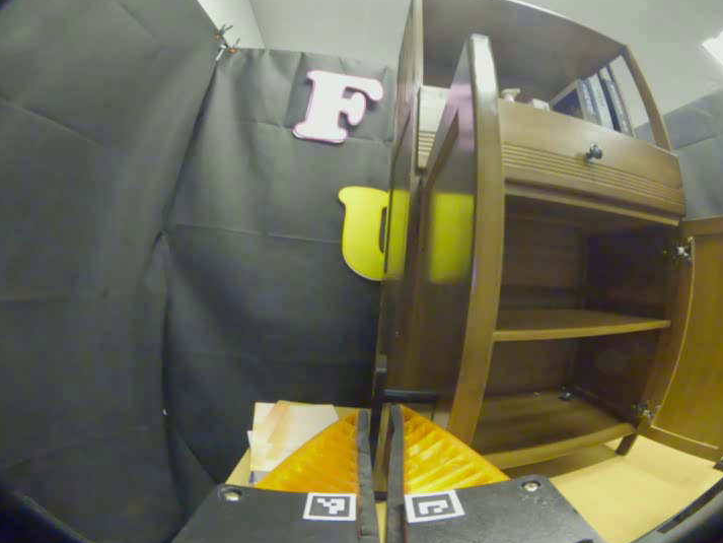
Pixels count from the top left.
Is it point (409,483) or point (269,104) that's farther from the camera? Answer in a sentence.
In this photo, of point (409,483) and point (269,104), the more distant one is point (269,104).
Checking: how far is point (247,312) from my camera right now (centimetres)? Answer in a sentence.
In this image, the depth of point (247,312) is roughly 53.3 cm.
Which is closer to where the photo was taken from, point (389,148) or point (451,353)? Answer in a sentence.
Weighing point (389,148) against point (451,353) for camera distance, the nearer is point (451,353).
